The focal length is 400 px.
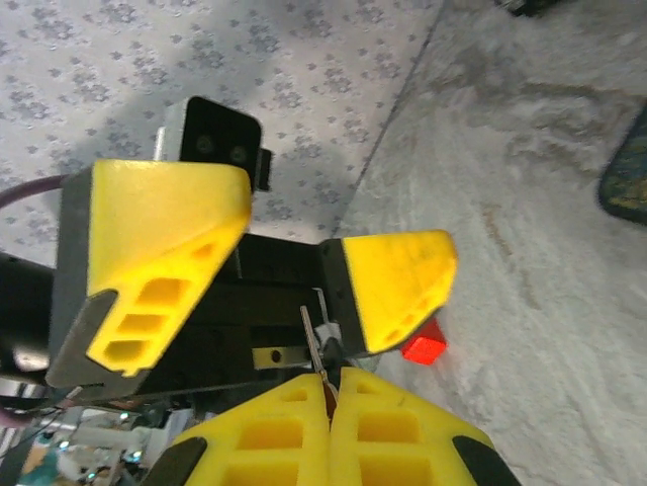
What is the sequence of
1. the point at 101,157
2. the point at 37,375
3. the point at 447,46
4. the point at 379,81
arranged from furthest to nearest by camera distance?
1. the point at 379,81
2. the point at 101,157
3. the point at 447,46
4. the point at 37,375

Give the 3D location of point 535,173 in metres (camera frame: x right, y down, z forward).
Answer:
(0.170, -0.056, 0.317)

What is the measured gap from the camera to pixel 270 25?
59.4 cm

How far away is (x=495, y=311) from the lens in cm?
30.4

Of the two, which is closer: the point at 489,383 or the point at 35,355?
the point at 35,355

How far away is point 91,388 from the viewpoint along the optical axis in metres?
0.107

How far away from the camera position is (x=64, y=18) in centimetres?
53.4

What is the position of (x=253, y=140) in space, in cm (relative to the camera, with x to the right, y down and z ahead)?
(-3.6, -5.2, 19.8)

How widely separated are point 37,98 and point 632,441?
28.93 inches

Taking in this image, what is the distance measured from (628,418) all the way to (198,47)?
2.095 ft

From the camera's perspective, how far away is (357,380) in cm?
8.5

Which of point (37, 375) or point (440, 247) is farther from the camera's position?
point (37, 375)

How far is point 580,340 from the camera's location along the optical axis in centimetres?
23.7

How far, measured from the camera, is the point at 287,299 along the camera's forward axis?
19.1 cm

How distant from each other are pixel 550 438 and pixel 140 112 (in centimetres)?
63.0

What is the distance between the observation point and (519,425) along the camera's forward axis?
0.253 m

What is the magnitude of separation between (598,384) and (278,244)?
0.640ft
